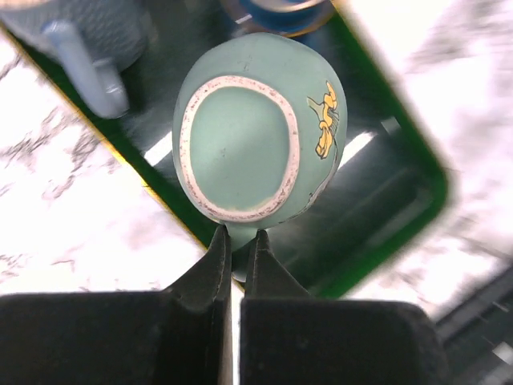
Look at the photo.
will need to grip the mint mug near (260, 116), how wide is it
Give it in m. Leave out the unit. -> 0.07
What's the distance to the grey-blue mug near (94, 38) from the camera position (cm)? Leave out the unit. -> 16
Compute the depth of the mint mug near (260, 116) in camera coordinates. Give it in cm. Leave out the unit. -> 10
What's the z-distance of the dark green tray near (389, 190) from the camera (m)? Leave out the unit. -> 0.26
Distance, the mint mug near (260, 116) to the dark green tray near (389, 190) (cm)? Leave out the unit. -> 19
